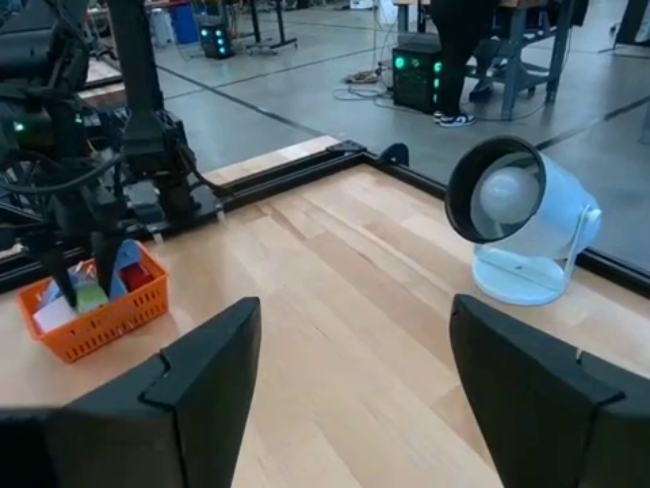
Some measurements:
Prompt: how far do I still have to push forward to be even with the white round desk fan @ (517, 222)
Tell me briefly.
Response: Something like 324 millimeters.

